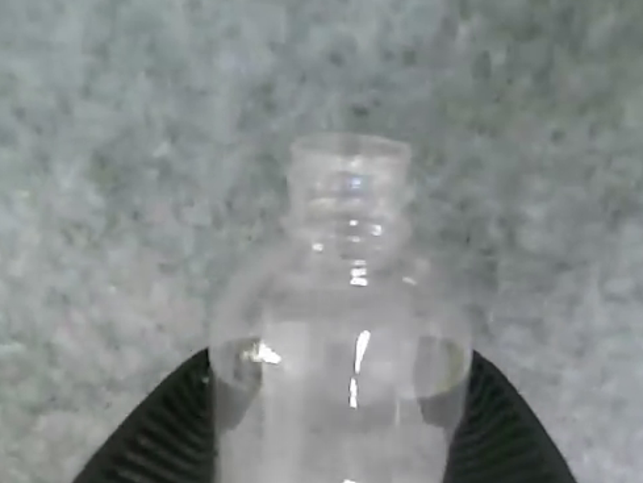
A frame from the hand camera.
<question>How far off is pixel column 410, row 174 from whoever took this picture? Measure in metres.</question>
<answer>0.121 m</answer>
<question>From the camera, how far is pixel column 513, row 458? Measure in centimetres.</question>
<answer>9.3 cm</answer>
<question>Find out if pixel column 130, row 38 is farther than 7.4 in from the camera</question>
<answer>Nope</answer>
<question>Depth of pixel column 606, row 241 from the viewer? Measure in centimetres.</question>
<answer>12.3 cm</answer>
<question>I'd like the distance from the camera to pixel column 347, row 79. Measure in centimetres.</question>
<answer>11.6 cm</answer>
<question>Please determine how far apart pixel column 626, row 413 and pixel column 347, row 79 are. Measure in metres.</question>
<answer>0.103 m</answer>
